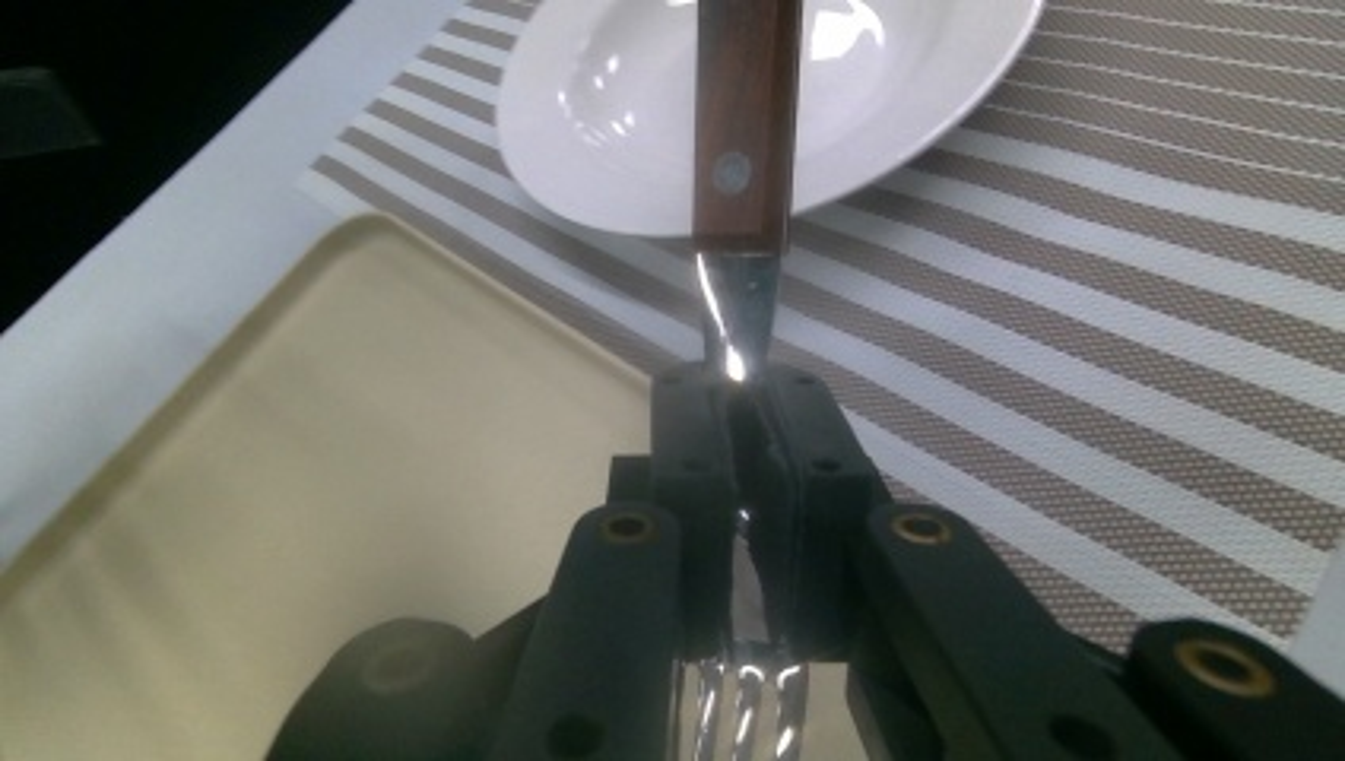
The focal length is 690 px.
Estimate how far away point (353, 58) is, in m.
0.432
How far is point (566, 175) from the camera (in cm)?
25.9
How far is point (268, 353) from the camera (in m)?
0.318
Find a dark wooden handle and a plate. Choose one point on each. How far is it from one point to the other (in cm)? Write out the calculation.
Dark wooden handle: pixel (759, 71), depth ≈ 7.6 cm
Plate: pixel (908, 58), depth ≈ 24.5 cm
Offset in the image plane ≈ 11.0 cm
Depth offset = 24.5 - 7.6 = 16.9 cm
Distance = sqrt(offset in the image plane^2 + depth offset^2) = sqrt(11.0^2 + 16.9^2) = 20.2 cm
